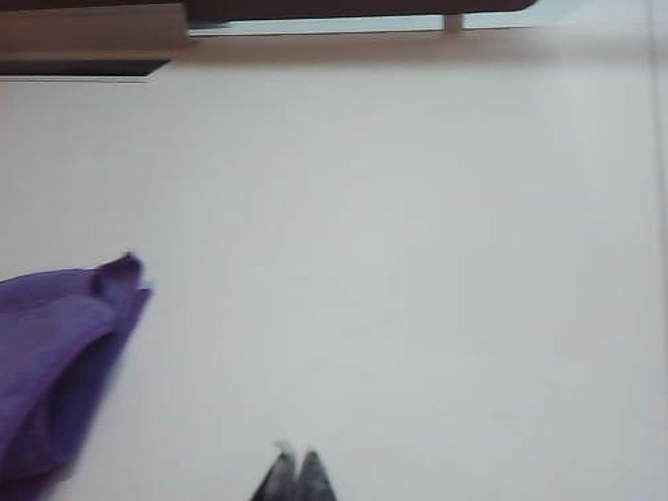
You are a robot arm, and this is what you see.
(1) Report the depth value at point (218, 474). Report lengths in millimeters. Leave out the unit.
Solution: 253
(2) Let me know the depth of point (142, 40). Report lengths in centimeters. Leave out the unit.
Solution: 76.7
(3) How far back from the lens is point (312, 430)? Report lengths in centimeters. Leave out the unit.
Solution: 26.3
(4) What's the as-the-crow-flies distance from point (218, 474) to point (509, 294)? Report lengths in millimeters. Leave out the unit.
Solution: 163
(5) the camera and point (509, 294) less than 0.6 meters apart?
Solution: yes
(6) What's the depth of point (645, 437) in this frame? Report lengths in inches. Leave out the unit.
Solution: 9.3
